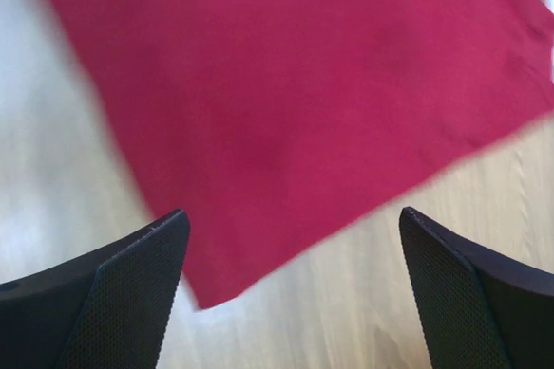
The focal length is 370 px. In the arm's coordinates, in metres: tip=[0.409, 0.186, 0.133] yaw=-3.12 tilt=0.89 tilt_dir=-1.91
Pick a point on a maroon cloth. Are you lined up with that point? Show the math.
Maroon cloth: at (288, 81)
Going straight down, the gripper lands at: (230, 189)
Gap right in the image ≈ 0.043 m
Gap up in the image ≈ 0.075 m
Image right, in the arm's axes = (cos(yaw), sin(yaw)) = (cos(-3.12), sin(-3.12)) = (-1.000, -0.022)
Image up, in the arm's axes = (-sin(yaw), cos(yaw)) = (0.022, -1.000)
Move = gap right × image right + gap up × image up = 0.043 × (-1.000, -0.022) + 0.075 × (0.022, -1.000) = (-0.041, -0.076) m
New position = tip + move = (0.409, 0.186) + (-0.041, -0.076) = (0.368, 0.110) m
Distance to move = √((-0.041)² + (-0.076)²) = 0.086 m
Lined up (within 0.02 m)? 0.086 ≥ 0.02, so no
